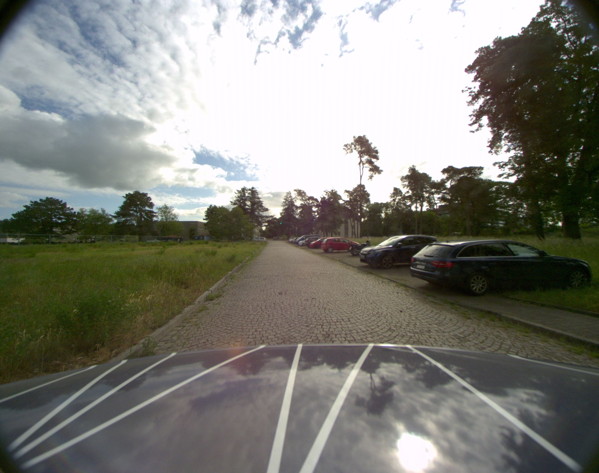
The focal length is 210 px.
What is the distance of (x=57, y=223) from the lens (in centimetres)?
7165

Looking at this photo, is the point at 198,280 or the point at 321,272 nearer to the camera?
the point at 198,280

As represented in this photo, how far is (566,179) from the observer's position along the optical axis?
22.1 m

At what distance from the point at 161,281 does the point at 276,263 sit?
24.0ft

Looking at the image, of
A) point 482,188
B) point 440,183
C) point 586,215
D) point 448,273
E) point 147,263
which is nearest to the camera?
point 448,273

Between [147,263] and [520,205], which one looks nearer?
[147,263]

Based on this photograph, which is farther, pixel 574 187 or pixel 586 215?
pixel 586 215

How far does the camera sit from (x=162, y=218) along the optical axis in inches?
3114

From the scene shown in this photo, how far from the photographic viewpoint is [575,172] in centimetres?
2045

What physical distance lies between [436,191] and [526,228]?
4338 cm

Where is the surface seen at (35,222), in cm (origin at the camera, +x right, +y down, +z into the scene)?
(-8641, -533, 6847)

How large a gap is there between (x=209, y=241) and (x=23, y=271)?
36.7 m

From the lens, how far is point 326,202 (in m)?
62.3

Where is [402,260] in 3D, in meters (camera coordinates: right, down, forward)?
(4.87, 1.05, 10.08)

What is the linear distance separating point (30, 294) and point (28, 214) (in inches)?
4188

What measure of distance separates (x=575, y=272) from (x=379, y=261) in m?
5.67

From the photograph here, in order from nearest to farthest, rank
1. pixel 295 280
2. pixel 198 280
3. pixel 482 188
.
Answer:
pixel 198 280 < pixel 295 280 < pixel 482 188

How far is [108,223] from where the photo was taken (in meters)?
76.7

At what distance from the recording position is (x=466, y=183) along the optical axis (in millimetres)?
51238

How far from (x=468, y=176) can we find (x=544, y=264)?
60.0 m

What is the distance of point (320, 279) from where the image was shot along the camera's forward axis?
27.0 ft

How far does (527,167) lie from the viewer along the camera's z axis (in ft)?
58.2

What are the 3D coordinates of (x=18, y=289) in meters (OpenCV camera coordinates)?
(-7.29, 1.31, 5.44)
